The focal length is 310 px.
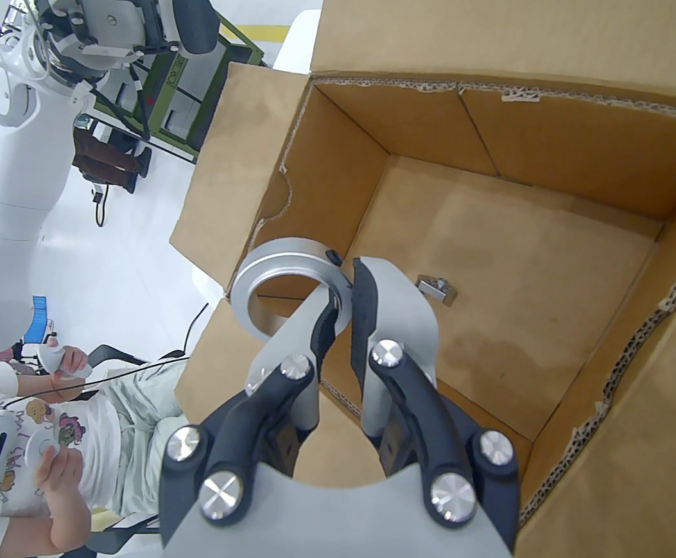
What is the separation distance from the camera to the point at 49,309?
3.34 meters

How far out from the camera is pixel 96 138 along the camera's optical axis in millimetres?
2270

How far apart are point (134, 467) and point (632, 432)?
0.99m

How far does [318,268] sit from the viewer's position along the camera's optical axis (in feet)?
0.41

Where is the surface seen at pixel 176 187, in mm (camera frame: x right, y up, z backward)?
(-1108, 625, -2116)

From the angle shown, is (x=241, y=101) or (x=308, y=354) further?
(x=241, y=101)

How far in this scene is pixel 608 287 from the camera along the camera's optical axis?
0.25m

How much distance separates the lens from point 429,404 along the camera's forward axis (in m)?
0.07

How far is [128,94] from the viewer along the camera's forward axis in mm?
1488

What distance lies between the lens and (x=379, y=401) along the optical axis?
86 mm

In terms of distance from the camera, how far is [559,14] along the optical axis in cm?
14.6

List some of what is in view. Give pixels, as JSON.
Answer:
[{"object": "silver metal ring", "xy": [284, 266]}]

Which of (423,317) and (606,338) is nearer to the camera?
(423,317)

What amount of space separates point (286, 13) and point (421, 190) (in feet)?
6.60

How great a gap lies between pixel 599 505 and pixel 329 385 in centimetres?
17.2

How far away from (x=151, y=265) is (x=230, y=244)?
2.19 m

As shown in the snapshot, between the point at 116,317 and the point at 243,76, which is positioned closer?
the point at 243,76

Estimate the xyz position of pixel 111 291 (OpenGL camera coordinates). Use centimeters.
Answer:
(-184.5, -10.0, -249.3)
